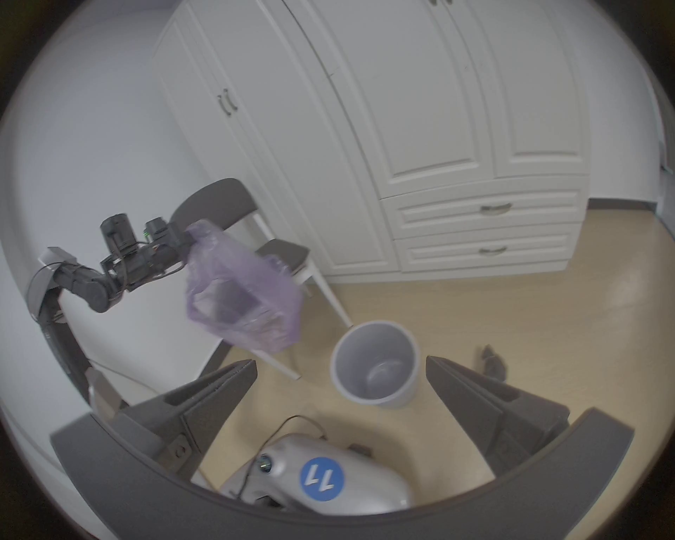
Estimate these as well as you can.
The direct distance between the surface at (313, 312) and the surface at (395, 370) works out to 21 inches.
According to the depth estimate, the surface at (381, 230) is 28 inches from the camera.
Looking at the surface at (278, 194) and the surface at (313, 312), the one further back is the surface at (313, 312).
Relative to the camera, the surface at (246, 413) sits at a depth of 26 inches.
